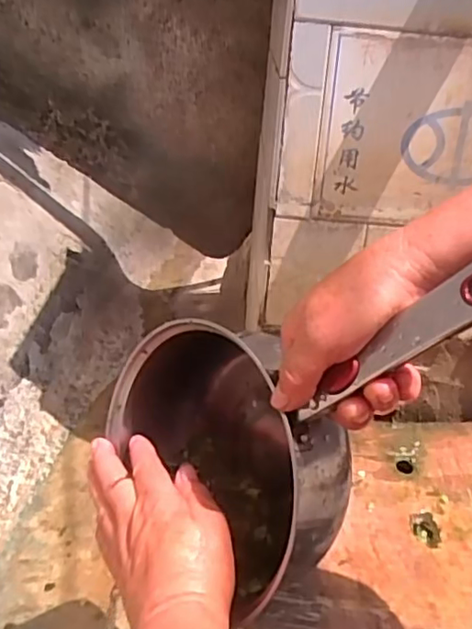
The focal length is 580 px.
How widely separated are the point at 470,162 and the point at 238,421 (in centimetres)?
35.7

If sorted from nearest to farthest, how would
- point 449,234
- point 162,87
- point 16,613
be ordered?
point 449,234, point 16,613, point 162,87

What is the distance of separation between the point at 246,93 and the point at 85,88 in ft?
1.012

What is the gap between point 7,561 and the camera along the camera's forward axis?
0.757m

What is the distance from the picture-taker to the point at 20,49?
1041 millimetres

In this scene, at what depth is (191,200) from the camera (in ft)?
3.942

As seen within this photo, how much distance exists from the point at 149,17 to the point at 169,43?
0.183 feet

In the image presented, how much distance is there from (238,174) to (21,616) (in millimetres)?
795

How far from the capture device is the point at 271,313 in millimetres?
682

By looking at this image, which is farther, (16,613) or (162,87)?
(162,87)

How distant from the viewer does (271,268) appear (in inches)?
25.62

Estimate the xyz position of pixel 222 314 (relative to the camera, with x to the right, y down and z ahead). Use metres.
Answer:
(-0.026, -0.007, 1.266)

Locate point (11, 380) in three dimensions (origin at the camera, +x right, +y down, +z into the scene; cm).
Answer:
(-33.7, 9.2, 93.5)

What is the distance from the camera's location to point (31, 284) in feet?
3.459

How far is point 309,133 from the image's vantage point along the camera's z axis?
0.564 metres

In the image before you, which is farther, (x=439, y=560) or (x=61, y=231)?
(x=61, y=231)

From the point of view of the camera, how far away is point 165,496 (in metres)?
0.384

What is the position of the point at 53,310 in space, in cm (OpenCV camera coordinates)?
(-32.0, -1.4, 106.8)

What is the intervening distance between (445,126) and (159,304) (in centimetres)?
87.8

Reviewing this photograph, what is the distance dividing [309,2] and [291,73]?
0.223ft

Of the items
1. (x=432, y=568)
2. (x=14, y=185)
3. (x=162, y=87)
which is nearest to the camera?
(x=432, y=568)

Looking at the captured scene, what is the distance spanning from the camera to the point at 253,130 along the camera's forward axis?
42.79 inches

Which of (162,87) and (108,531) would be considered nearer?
(108,531)
